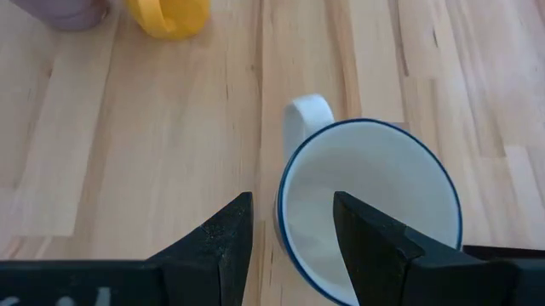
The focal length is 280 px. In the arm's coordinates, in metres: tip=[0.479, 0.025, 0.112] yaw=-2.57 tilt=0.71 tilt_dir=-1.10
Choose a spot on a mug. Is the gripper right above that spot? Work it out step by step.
Mug: at (356, 156)
Spot straight below the gripper: (291, 204)
Offset right in the picture ≈ 0.040 m
Offset up in the picture ≈ 0.031 m
Picture right, in the arm's axes = (cos(yaw), sin(yaw)) = (cos(-2.57), sin(-2.57)) = (-0.841, -0.541)
Picture up, in the arm's axes = (-sin(yaw), cos(yaw)) = (0.541, -0.841)
Move = offset right × picture right + offset up × picture up = 0.040 × (-0.841, -0.541) + 0.031 × (0.541, -0.841) = (-0.017, -0.048) m
Target = tip + move = (0.479, 0.025) + (-0.017, -0.048) = (0.462, -0.023) m
Length of the move = √((-0.017)² + (-0.048)²) = 0.051 m
Lined up (within 0.02 m)? 0.051 ≥ 0.02, so no
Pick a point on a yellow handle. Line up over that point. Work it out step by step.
Yellow handle: at (159, 25)
Spot straight below the gripper: (291, 204)
Offset right in the picture ≈ -0.085 m
Offset up in the picture ≈ 0.133 m
Picture right, in the arm's axes = (cos(yaw), sin(yaw)) = (cos(-2.57), sin(-2.57)) = (-0.841, -0.541)
Picture up, in the arm's axes = (-sin(yaw), cos(yaw)) = (0.541, -0.841)
Move = offset right × picture right + offset up × picture up = -0.085 × (-0.841, -0.541) + 0.133 × (0.541, -0.841) = (0.143, -0.066) m
Target = tip + move = (0.479, 0.025) + (0.143, -0.066) = (0.622, -0.041) m
Length of the move = √(0.143² + (-0.066)²) = 0.157 m
Already lined up (within 0.02 m)? 0.157 ≥ 0.02, so no
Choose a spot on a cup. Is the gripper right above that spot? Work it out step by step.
Cup: at (71, 15)
Spot straight below the gripper: (291, 204)
Offset right in the picture ≈ -0.173 m
Offset up in the picture ≈ 0.171 m
Picture right, in the arm's axes = (cos(yaw), sin(yaw)) = (cos(-2.57), sin(-2.57)) = (-0.841, -0.541)
Picture up, in the arm's axes = (-sin(yaw), cos(yaw)) = (0.541, -0.841)
Move = offset right × picture right + offset up × picture up = -0.173 × (-0.841, -0.541) + 0.171 × (0.541, -0.841) = (0.238, -0.050) m
Target = tip + move = (0.479, 0.025) + (0.238, -0.050) = (0.717, -0.025) m
Length of the move = √(0.238² + (-0.050)²) = 0.243 m
Lined up (within 0.02 m)? 0.243 ≥ 0.02, so no
